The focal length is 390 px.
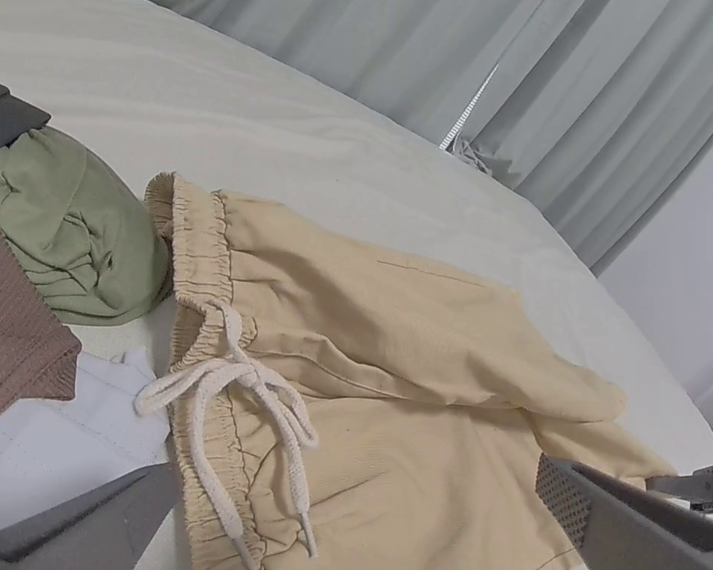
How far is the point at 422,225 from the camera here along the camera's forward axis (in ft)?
1.80

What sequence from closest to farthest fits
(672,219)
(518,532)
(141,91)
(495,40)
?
(518,532), (141,91), (495,40), (672,219)

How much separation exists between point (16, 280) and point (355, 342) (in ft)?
0.55

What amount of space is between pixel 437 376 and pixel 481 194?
0.92 meters

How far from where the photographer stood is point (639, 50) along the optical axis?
114.7 centimetres

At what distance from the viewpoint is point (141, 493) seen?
74 mm

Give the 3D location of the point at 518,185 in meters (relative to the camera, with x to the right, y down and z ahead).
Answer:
(0.695, -0.423, 1.554)

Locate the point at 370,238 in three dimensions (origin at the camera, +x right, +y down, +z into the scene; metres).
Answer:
(0.016, -0.051, 0.422)

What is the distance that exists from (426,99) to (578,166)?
817 mm

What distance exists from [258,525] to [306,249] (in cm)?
13.6

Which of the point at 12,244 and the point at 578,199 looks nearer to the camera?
the point at 12,244

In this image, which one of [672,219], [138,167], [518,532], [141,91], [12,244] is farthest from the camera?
[672,219]

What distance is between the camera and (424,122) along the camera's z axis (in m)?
1.24

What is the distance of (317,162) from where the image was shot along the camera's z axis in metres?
0.50

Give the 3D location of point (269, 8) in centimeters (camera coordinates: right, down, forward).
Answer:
(-23.2, -74.7, 88.4)

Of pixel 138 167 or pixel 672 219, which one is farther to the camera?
pixel 672 219

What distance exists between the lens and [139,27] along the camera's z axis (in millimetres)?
556

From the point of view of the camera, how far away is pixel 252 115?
504 mm

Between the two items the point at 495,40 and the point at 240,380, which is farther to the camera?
the point at 495,40

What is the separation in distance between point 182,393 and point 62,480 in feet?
0.20

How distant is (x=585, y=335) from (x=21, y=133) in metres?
0.77

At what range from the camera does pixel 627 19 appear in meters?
1.02

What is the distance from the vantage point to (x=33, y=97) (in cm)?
25.6
